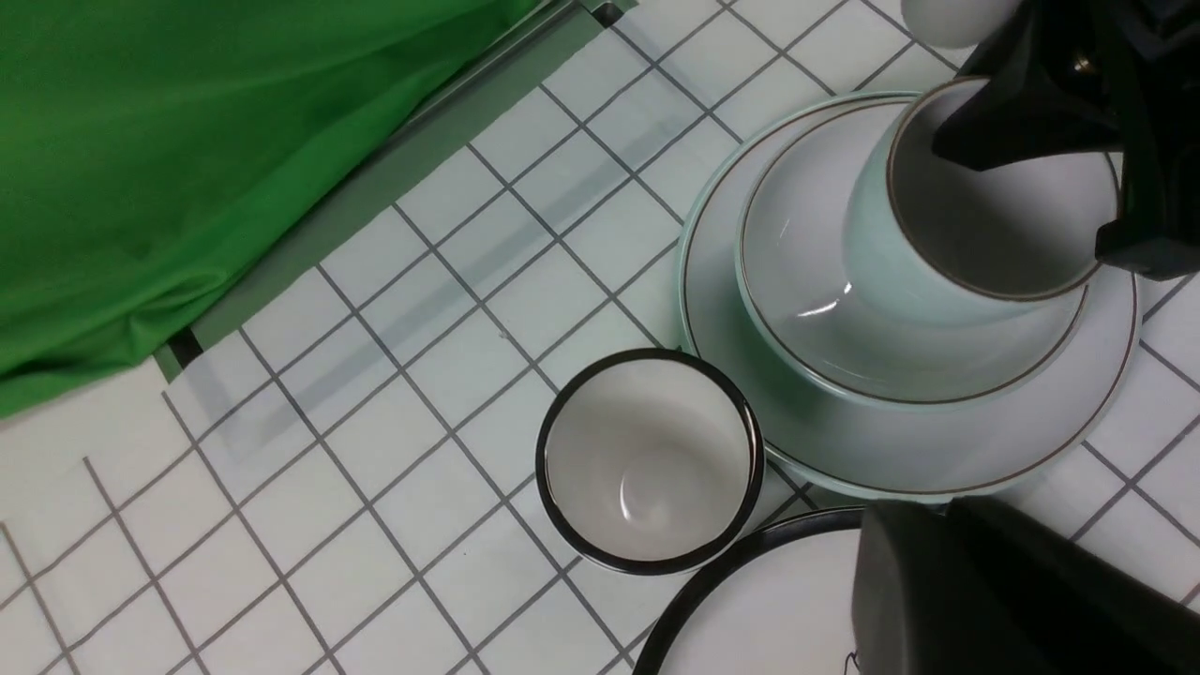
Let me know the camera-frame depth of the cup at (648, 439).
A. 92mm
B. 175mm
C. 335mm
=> C. 335mm
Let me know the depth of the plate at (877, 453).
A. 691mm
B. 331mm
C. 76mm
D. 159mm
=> B. 331mm
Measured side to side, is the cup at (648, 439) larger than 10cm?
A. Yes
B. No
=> B. No
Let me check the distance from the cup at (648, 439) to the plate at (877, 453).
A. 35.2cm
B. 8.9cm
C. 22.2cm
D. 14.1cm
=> B. 8.9cm
